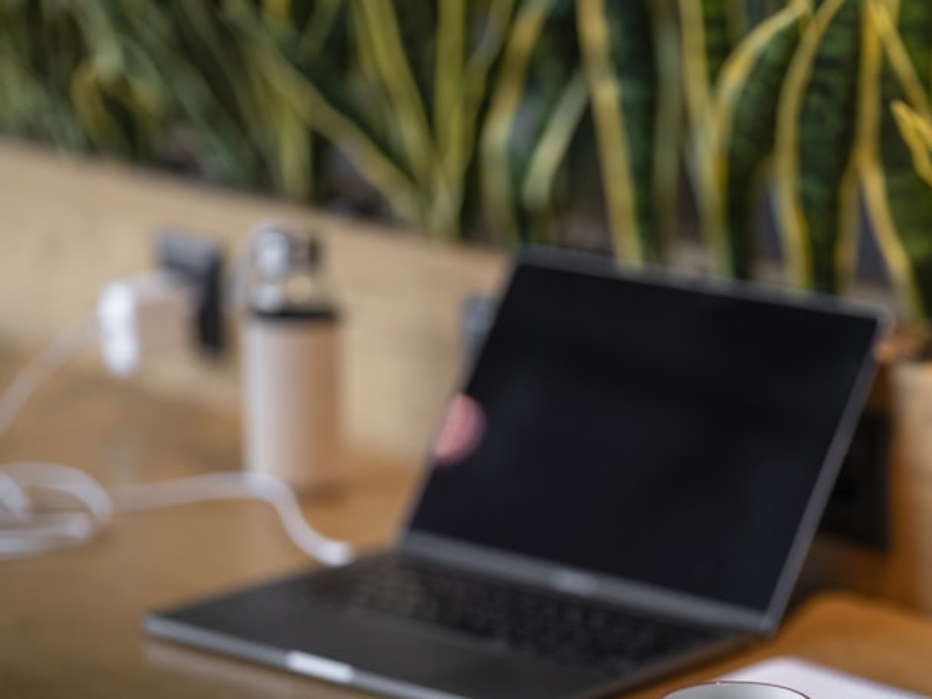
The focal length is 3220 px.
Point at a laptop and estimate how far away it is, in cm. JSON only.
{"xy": [586, 502], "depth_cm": 209.0}
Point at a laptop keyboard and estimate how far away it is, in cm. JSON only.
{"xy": [505, 612], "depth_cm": 201.5}
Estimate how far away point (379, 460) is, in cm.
242.2
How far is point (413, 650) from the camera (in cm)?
194.2
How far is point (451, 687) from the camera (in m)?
1.877
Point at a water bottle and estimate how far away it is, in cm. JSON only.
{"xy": [290, 362], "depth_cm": 229.9}
